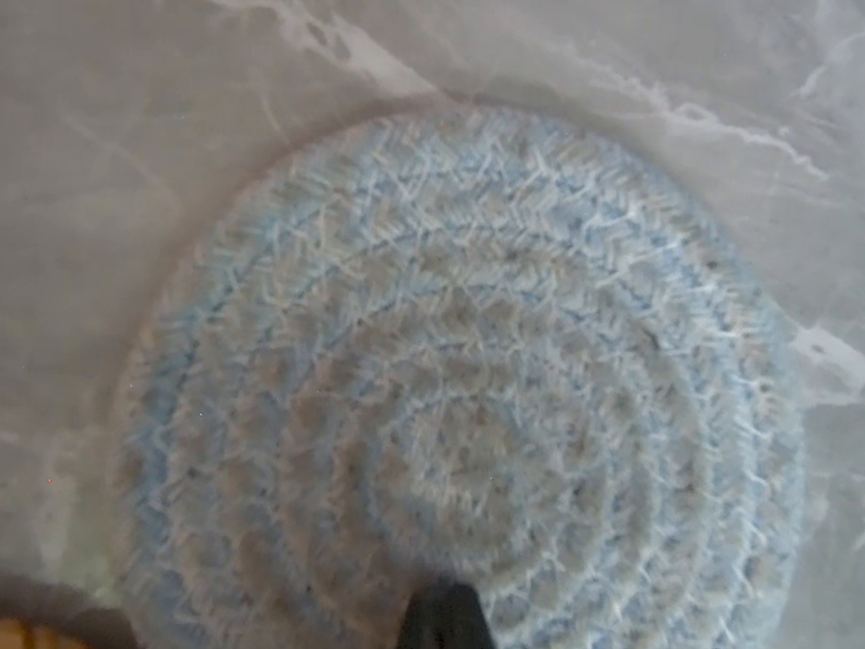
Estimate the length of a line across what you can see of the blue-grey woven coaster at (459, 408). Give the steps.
Actual size ≈ 11.1 cm
Edge pixels: (115, 447), (805, 466)
Apparent size = sqrt((805 - 115)^2 + (466 - 447)^2) = 690 px
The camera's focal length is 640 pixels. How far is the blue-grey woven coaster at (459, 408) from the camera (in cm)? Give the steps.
Distance = focal length * actual size / apparent size = 640 * 11.1 / 690 = 10.3 cm
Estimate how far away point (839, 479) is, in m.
0.111
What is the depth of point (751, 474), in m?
0.106
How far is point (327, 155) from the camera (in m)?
0.098
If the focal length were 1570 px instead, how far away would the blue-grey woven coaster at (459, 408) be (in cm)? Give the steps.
Distance = focal length * actual size / apparent size = 1570 * 11.1 / 690 = 25.3 cm
